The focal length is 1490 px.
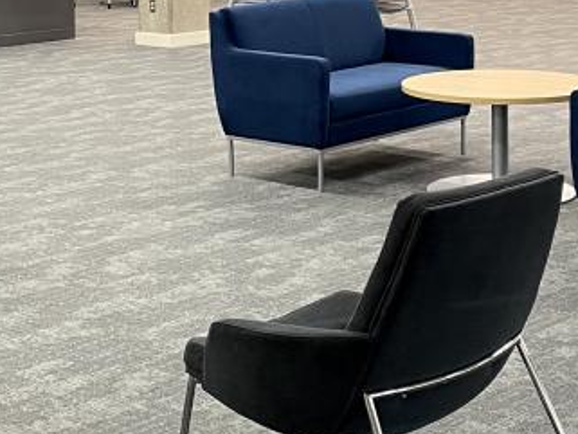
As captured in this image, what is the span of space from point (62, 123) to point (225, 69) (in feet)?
6.97

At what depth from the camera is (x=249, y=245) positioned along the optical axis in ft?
20.6

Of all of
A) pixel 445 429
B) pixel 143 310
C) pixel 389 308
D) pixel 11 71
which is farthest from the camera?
pixel 11 71

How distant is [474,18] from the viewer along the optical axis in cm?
1557

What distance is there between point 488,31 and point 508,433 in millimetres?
10393

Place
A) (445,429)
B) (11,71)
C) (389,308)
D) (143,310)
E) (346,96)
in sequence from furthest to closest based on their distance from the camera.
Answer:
(11,71) > (346,96) > (143,310) > (445,429) > (389,308)

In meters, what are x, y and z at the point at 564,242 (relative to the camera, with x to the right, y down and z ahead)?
(1.16, 0.11, 6.32)

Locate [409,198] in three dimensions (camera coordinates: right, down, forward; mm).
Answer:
(245, -37, 3045)

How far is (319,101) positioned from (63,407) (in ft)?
10.2

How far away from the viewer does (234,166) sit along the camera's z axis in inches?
310

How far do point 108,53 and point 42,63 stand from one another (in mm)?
868

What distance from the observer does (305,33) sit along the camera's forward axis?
785 cm

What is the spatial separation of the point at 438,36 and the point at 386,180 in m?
1.00

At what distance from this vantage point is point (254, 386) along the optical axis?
3.25 meters

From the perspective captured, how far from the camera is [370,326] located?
308 centimetres

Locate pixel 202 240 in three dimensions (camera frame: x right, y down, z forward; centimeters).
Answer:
(-37, 10, 636)

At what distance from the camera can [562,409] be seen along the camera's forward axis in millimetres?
4387

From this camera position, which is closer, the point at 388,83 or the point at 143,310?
the point at 143,310

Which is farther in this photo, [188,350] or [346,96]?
[346,96]

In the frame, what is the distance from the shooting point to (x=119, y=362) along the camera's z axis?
4.80m

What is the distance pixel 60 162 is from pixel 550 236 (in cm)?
503

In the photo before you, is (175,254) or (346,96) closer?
(175,254)

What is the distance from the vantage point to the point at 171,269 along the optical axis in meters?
5.90
